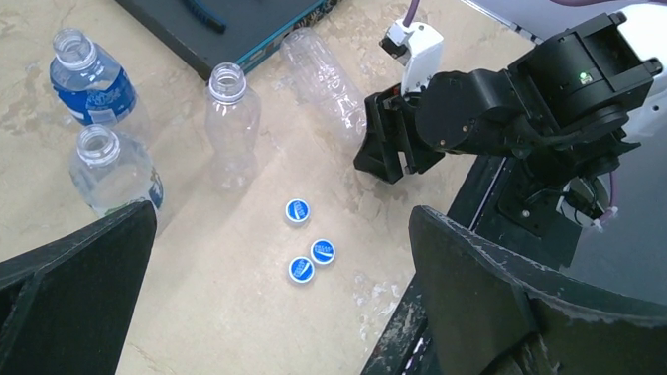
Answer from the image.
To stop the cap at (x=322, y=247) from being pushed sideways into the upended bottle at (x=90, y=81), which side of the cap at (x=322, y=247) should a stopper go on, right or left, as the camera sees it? left
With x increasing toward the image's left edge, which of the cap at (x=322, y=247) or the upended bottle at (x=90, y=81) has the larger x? the upended bottle
